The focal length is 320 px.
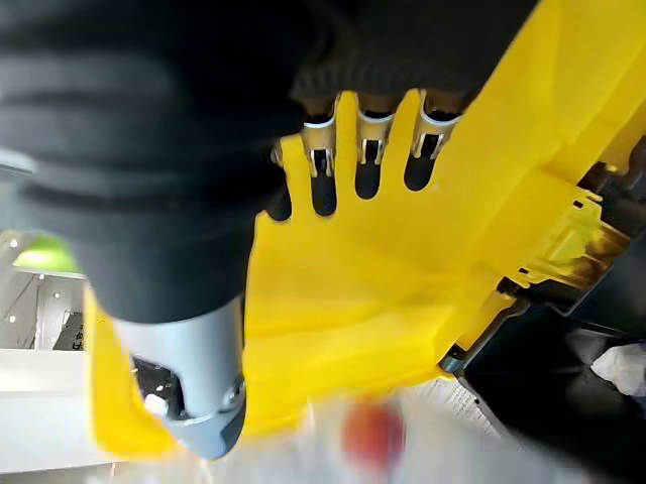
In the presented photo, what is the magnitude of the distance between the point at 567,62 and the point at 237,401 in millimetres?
304

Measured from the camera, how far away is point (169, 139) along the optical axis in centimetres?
4.8

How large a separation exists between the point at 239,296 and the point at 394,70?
0.207ft

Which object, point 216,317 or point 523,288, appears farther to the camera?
point 523,288

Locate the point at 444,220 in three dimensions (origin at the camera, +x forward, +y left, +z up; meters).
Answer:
(0.264, -0.114, 0.030)

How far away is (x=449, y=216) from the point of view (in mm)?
264

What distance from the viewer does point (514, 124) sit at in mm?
240

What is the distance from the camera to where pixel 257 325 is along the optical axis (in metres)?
0.234

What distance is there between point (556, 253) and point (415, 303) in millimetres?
131

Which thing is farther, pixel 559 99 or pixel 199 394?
pixel 559 99

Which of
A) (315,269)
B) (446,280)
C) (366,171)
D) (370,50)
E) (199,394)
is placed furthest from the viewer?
(446,280)

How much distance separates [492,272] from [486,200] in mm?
77

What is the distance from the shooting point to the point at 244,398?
0.102m

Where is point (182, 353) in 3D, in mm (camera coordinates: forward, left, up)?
(75, 30, -23)

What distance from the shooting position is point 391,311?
0.297m

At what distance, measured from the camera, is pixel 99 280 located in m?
0.065

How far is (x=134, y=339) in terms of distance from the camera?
74 millimetres

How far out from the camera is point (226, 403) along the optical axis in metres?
0.096

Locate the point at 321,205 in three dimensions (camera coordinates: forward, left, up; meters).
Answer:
(0.186, -0.008, 0.030)

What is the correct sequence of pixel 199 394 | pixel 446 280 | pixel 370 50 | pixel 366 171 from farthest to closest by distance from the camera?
pixel 446 280 > pixel 366 171 > pixel 199 394 > pixel 370 50

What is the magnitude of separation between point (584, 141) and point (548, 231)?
7.8cm

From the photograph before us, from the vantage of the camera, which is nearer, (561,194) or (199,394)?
(199,394)
